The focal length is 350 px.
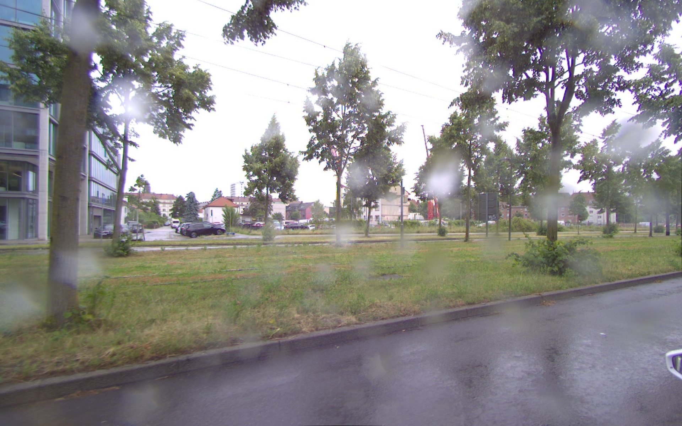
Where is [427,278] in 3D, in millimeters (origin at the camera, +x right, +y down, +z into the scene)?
(1765, 1268, 7392)

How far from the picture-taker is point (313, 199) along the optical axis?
63.0 m

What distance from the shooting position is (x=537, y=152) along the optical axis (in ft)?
90.6

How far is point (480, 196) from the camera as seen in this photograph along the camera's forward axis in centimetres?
4010

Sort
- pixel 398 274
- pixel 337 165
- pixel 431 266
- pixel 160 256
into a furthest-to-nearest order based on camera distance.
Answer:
pixel 337 165, pixel 160 256, pixel 431 266, pixel 398 274

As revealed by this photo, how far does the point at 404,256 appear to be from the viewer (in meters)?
11.3

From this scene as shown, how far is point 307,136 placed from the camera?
19.9 meters

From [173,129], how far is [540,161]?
26.2m

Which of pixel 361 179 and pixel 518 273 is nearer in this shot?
pixel 518 273

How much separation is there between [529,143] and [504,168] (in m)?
15.6

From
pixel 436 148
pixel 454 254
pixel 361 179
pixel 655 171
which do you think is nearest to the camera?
pixel 454 254

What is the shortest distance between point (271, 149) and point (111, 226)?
53.2 feet

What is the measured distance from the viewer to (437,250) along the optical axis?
14.0 meters

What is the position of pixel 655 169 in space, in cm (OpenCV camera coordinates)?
(3398, -483, 3813)

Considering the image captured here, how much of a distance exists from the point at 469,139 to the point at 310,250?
15339mm

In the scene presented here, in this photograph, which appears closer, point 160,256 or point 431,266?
point 431,266

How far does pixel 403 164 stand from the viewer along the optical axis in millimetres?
33521

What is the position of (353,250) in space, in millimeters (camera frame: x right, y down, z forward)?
(380, 1308, 13831)

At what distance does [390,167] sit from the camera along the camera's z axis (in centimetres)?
3318

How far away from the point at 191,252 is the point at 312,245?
5203 millimetres

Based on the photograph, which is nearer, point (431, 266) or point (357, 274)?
point (357, 274)

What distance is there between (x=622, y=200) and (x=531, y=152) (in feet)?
145

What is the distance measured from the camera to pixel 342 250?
1375 cm
